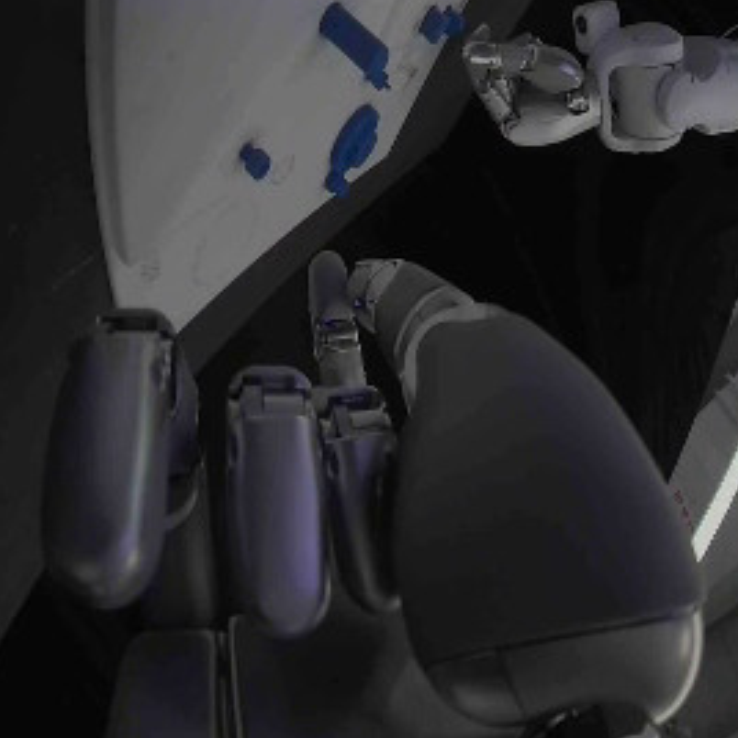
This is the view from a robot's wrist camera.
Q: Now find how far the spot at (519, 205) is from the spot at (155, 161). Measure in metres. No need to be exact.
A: 0.79 metres.
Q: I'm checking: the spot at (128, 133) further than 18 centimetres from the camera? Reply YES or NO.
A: NO.
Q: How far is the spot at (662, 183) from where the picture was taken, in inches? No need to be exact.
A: 30 inches.
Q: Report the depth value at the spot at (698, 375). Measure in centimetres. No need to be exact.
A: 89 centimetres.
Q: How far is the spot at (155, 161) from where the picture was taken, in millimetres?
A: 130 millimetres.
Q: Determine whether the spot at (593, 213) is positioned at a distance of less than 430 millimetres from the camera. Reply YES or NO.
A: NO.
